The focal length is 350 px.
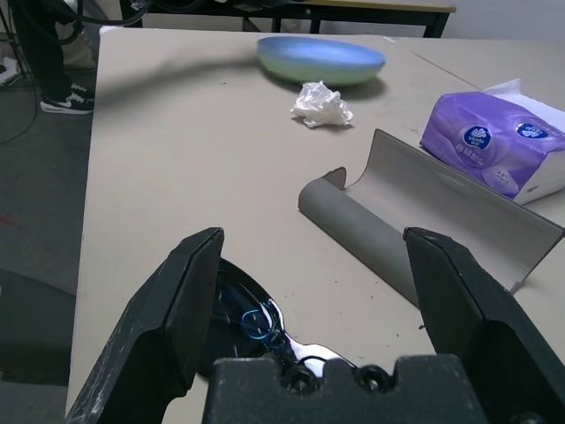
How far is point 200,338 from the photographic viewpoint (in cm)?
9.8

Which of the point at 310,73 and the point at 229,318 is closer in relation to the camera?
the point at 229,318

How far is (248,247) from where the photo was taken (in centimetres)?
24.4

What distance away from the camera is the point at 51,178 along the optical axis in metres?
1.47

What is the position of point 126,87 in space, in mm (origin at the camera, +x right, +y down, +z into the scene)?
(-185, -151, 420)

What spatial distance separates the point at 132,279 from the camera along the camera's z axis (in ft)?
0.69

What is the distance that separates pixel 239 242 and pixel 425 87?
18.48 inches

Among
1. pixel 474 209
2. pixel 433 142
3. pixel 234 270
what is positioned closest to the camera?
pixel 234 270

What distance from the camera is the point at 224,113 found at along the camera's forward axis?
398 millimetres

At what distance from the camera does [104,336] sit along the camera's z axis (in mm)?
182

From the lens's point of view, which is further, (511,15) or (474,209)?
(511,15)

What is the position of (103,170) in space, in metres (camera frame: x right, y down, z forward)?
(-0.147, -0.034, 0.290)

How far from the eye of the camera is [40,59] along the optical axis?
1.66m

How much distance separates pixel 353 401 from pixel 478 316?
0.133ft

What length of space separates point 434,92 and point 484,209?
366mm

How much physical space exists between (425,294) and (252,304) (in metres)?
0.12

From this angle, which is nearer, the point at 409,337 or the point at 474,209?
the point at 409,337

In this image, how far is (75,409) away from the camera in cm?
6.1

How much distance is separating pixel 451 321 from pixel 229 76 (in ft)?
1.53

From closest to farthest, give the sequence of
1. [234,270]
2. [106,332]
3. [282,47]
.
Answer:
[106,332]
[234,270]
[282,47]

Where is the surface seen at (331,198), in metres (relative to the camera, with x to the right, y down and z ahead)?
(0.039, -0.010, 0.262)

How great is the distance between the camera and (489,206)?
246mm

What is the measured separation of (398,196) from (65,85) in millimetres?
2049
